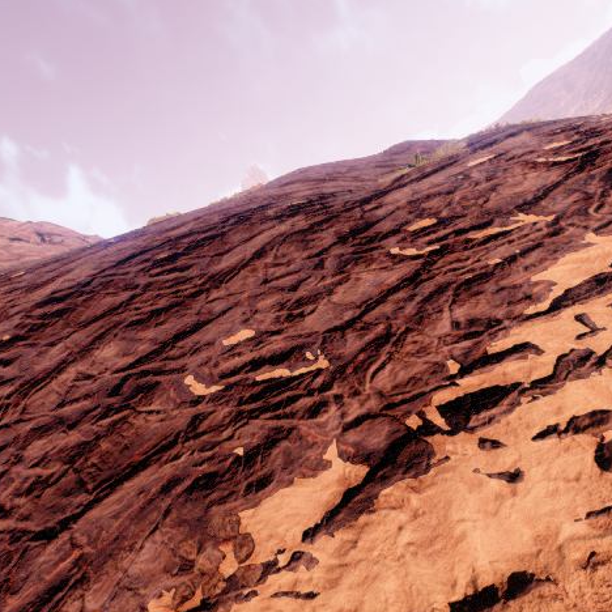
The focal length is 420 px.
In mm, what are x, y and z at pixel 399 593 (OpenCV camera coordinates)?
(384, 1182, 1654)

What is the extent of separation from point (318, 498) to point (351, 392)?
94cm

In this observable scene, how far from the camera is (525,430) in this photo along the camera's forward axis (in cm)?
213

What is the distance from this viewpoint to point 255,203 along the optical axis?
10.3m

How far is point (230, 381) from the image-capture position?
4106 mm

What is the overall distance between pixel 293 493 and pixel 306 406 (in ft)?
2.73

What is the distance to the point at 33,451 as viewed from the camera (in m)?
4.31

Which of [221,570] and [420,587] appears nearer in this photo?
[420,587]

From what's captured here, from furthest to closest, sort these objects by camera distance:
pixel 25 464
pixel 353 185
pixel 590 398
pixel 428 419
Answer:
pixel 353 185
pixel 25 464
pixel 428 419
pixel 590 398

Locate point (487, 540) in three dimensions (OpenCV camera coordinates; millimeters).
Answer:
(743, 967, 1670)

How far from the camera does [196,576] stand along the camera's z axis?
2.24 meters

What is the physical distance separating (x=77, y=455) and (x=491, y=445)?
376 centimetres

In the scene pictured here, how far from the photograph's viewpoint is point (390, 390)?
3024mm

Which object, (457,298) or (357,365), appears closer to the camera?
(357,365)

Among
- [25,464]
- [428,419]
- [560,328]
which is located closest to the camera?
[428,419]

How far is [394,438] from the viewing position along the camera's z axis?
2561 mm

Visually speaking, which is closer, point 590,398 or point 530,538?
point 530,538

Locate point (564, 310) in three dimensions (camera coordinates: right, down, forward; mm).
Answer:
(1838, 40, 3002)

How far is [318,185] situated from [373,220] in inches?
219

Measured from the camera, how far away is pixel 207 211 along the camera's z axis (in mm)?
10823

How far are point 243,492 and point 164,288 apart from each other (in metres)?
4.84

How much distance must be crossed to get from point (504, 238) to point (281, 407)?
10.1 feet

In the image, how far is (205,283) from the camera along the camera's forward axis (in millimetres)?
6577
